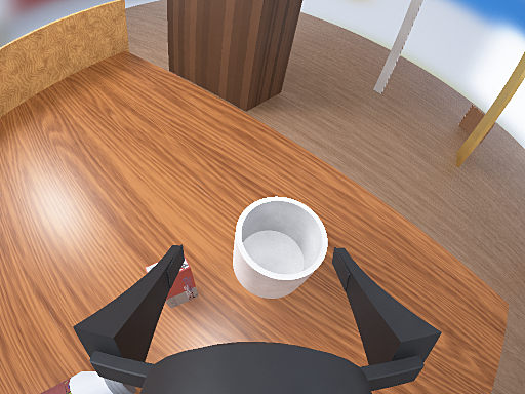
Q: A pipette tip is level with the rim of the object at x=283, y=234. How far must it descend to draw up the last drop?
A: 55 mm
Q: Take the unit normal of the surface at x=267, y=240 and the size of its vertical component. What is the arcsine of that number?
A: 90 degrees
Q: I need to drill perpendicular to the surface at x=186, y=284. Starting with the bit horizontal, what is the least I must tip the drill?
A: 0 degrees
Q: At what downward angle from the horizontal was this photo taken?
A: 52 degrees
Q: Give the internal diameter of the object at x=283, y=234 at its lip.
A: 71 mm
